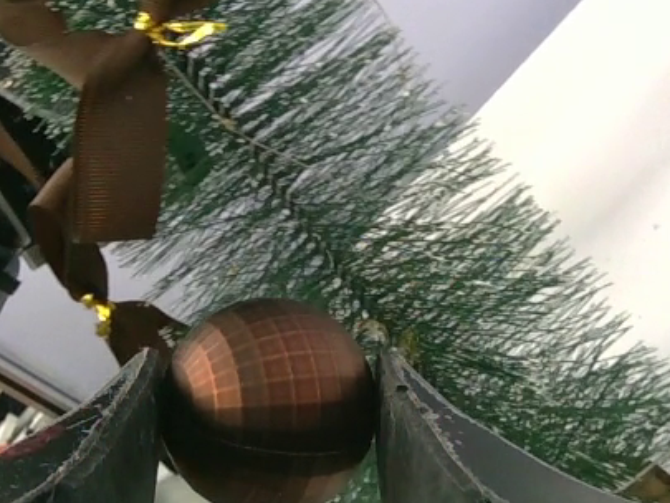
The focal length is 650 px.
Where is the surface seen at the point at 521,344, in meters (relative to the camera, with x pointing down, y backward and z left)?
(0.030, -0.208, -0.059)

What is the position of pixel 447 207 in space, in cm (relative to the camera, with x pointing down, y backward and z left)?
(-1.3, -20.3, -3.4)

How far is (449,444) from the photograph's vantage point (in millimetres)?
94

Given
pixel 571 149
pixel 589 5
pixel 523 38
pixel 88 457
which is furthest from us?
pixel 523 38

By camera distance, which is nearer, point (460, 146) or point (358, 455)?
point (358, 455)

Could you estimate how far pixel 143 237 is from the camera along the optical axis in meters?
0.154

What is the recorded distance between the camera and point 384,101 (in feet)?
0.654

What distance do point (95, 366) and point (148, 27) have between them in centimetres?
69.5

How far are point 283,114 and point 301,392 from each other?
0.100 meters

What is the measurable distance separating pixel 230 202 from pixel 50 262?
0.057m

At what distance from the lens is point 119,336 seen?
0.615ft

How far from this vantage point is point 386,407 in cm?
12.3

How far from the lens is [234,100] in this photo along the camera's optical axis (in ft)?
0.632

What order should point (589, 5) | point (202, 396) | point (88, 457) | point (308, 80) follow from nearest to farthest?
1. point (88, 457)
2. point (202, 396)
3. point (308, 80)
4. point (589, 5)

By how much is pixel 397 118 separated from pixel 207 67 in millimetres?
59

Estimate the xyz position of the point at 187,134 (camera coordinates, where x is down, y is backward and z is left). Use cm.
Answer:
(-3.5, -19.5, 4.4)

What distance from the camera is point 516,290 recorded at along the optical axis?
0.671 ft

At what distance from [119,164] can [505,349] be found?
130 mm

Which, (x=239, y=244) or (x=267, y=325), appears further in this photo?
(x=239, y=244)

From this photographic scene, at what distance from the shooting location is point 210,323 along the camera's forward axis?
0.136 m

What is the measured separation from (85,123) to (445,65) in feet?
1.971

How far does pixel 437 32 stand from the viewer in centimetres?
67.4

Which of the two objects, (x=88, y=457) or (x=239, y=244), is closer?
(x=88, y=457)
